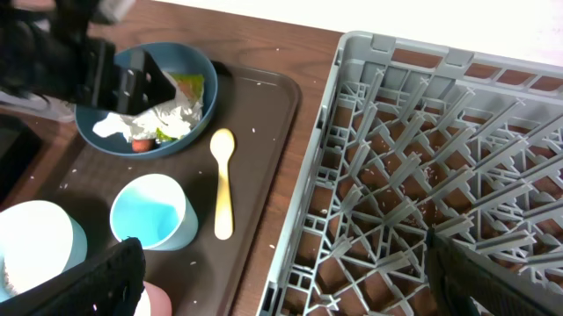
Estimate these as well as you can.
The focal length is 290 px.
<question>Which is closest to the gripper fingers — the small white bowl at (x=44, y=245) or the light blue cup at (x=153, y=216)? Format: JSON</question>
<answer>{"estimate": "light blue cup"}</answer>
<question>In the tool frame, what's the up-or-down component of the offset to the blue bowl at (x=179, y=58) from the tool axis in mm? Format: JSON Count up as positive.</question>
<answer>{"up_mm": 26}</answer>
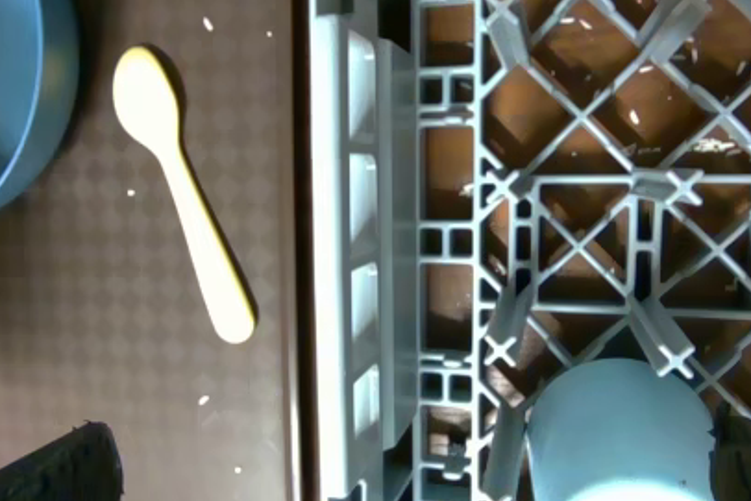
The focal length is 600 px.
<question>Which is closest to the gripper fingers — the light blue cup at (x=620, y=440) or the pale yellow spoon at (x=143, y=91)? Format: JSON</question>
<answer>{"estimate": "light blue cup"}</answer>
